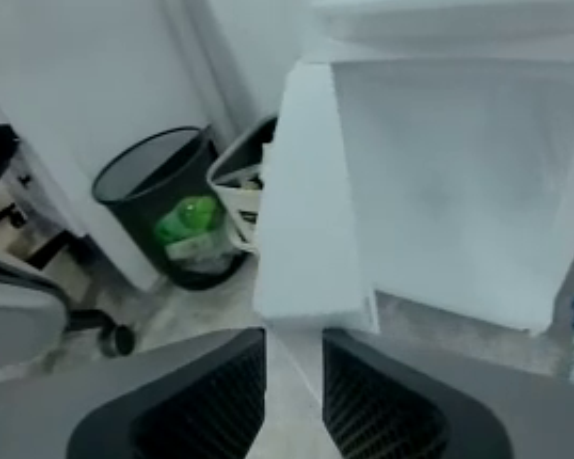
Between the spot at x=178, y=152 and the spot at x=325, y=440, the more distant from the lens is the spot at x=178, y=152.
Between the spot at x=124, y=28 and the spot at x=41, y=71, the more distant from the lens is the spot at x=124, y=28.
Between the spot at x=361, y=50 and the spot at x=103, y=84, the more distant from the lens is the spot at x=103, y=84.
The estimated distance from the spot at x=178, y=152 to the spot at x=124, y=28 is 304mm.
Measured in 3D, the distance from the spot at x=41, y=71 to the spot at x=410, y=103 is 581mm.
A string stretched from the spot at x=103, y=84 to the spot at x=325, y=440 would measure 701mm.
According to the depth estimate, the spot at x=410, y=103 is 257mm from the camera.
